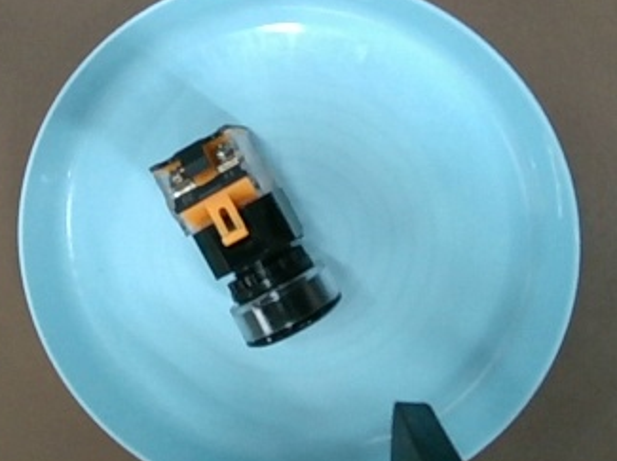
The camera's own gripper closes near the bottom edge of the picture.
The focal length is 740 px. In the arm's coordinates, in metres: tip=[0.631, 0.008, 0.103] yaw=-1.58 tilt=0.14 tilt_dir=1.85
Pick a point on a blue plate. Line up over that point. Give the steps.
Blue plate: at (411, 147)
Going straight down, the gripper lands at: (231, 299)
Offset right in the image ≈ 0.061 m
Offset up in the image ≈ 0.056 m
Image right, in the arm's axes = (cos(yaw), sin(yaw)) = (cos(-1.58), sin(-1.58)) = (-0.009, -1.000)
Image up, in the arm's axes = (-sin(yaw), cos(yaw)) = (1.000, -0.009)
Move = offset right · image right + offset up · image up = 0.061 · (-0.009, -1.000) + 0.056 · (1.000, -0.009) = (0.055, -0.062) m
Goal = tip + move = (0.631, 0.008) + (0.055, -0.062) = (0.686, -0.054) m
Length of the move = √(0.055² + (-0.062)²) = 0.083 m
Lined up to begin with (within 0.02 m)? 0.083 ≥ 0.02, so no
